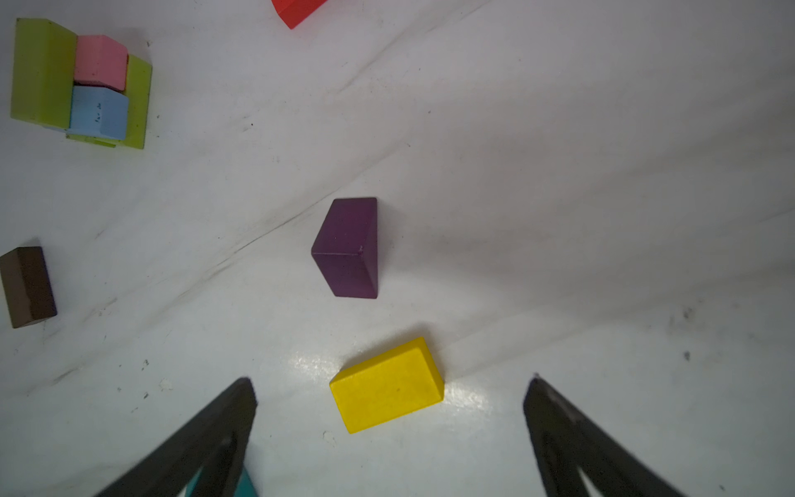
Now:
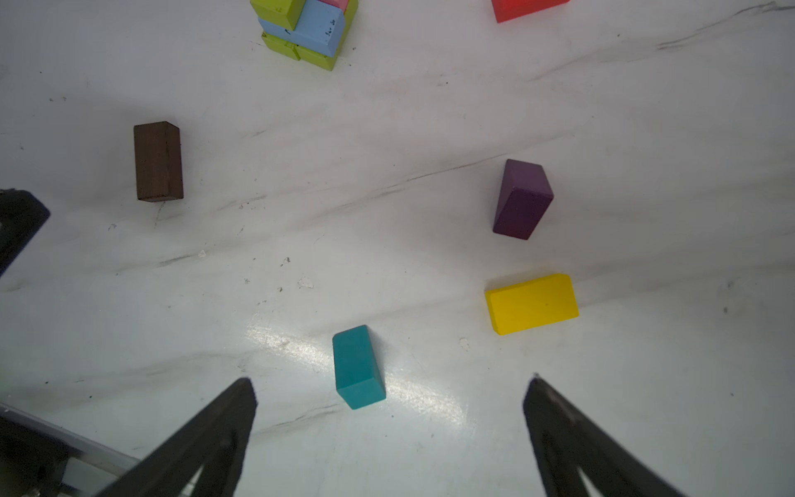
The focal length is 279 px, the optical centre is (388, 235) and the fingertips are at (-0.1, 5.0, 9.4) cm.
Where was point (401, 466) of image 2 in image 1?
out of view
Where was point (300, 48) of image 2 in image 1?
[98, 138]
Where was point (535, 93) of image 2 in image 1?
[351, 103]
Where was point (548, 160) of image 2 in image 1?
[384, 187]
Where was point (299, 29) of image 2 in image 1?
[73, 125]
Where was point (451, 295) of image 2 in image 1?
[304, 381]
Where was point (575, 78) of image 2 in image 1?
[397, 67]
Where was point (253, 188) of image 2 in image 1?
[105, 292]
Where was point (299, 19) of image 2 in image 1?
[71, 115]
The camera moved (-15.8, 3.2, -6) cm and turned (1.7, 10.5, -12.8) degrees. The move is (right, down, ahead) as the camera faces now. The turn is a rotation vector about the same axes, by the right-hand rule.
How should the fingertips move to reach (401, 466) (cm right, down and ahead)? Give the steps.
Match in image 1: out of view, so can't triangulate
Depth by eye ≈ 22.4 cm
Right of the camera ≈ 1.1 cm
Down from the camera ≈ 17.4 cm
From the fingertips = (right, down, depth) - fingertips = (1.1, 17.4, 22.4) - (-0.1, 5.0, 9.4) = (1.2, 12.4, 13.0) cm
Is that point where the fingertips would close? no
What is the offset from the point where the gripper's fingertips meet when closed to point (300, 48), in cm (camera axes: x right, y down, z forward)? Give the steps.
Match in image 1: (98, 138)
Lens distortion: small
Without the rotation = (98, 138) rotated by (-1.7, -10.5, 12.8) degrees = (10, 43)
Parallax in x = 10 - 300 = -290 px
Pixels from centre = 10 - 388 = -378 px
Depth = (focal length × move right - pixels from centre × move ahead) / parallax = (279 × (-15.8) - (-378) × (-6)) / (-290) = (-4408.2 - 2268) / (-290) = -6676.2 / (-290) = 23.0 cm
Right of the camera ≈ -7.2 cm
Down from the camera ≈ -14.4 cm
From the fingertips = (right, down, depth) - fingertips = (-7.2, -14.4, 23.0) - (-0.1, 5.0, 9.4) = (-7.1, -19.4, 13.6) cm
Is that point where the fingertips would close? no
